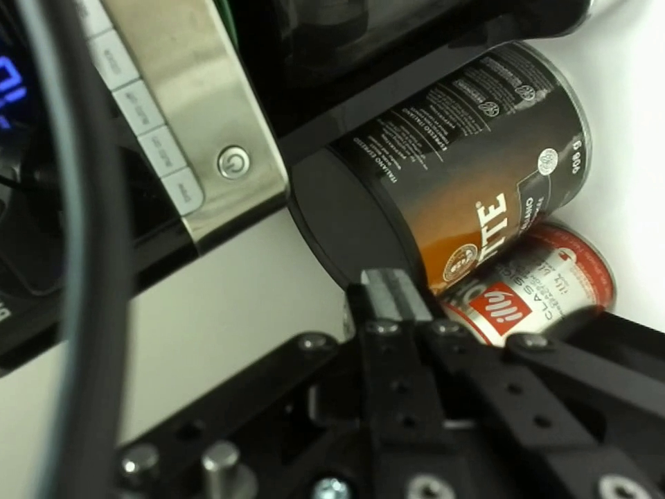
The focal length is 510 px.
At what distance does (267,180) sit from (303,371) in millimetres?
101

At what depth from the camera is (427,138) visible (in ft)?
1.051

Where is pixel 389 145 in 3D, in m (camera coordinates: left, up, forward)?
(-0.034, 0.064, 0.315)

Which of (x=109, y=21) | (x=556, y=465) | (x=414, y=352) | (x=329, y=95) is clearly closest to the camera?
(x=556, y=465)

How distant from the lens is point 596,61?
12.68 inches

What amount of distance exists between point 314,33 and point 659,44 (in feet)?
0.636

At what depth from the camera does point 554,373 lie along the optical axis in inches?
4.53

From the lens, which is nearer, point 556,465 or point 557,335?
point 556,465

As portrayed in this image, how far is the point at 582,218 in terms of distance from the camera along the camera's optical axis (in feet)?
1.298

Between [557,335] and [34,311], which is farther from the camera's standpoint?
[557,335]

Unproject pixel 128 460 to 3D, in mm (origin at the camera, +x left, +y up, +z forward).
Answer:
(34, -35, 82)

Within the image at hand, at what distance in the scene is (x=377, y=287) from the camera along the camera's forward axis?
15.8 cm

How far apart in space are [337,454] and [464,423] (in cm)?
2.7

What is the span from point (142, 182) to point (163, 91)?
3.2 centimetres

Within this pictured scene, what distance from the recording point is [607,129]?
1.120ft

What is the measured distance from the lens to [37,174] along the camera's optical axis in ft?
0.521

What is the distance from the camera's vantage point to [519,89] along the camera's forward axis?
34.0cm

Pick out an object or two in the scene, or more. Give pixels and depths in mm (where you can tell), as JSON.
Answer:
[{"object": "large brown-and-black coffee can", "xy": [467, 152], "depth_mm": 324}, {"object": "red-and-silver can", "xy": [542, 283], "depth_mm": 385}, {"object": "cable", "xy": [91, 242]}, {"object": "round power button", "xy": [233, 163], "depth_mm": 185}]
